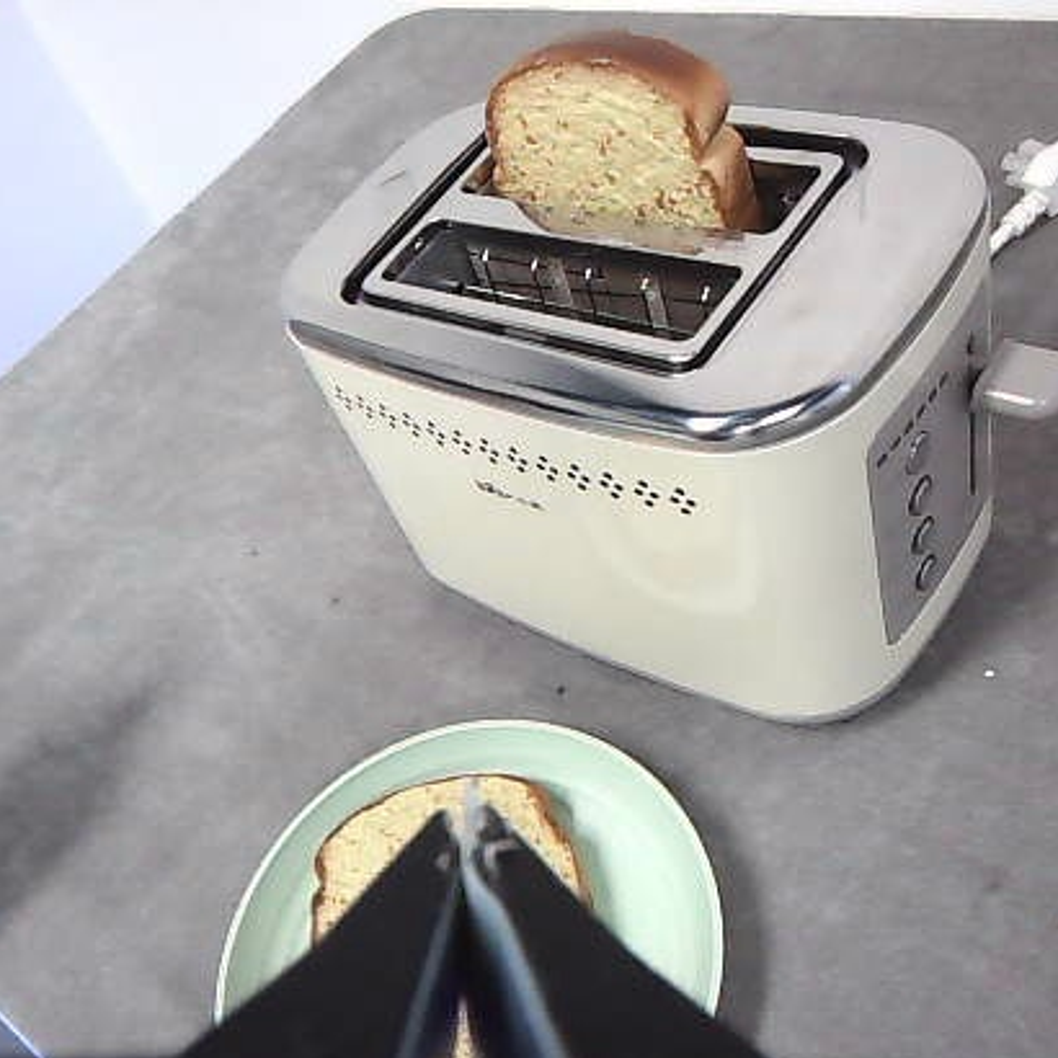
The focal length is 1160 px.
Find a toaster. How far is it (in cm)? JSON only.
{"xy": [690, 452], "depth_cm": 35.3}
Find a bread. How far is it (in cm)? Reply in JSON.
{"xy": [605, 122], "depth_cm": 41.2}
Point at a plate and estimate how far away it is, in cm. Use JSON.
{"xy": [638, 850], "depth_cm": 46.0}
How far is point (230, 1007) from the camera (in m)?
0.476
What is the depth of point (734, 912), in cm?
43.9
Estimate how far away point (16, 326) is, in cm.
153.9
